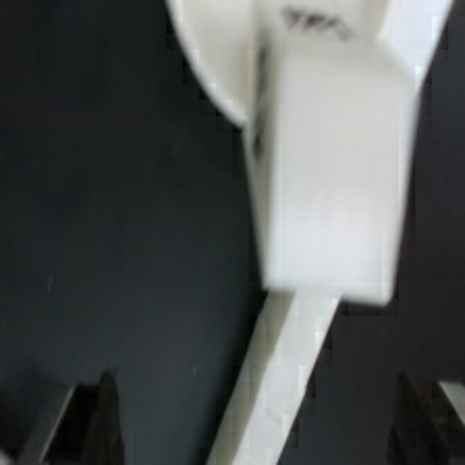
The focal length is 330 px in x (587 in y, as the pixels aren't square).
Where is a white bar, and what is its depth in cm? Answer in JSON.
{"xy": [281, 374], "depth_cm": 16.3}
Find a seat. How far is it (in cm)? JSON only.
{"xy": [219, 52], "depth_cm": 15.3}
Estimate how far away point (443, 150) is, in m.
0.182
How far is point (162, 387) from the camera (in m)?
0.191
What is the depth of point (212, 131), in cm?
16.9
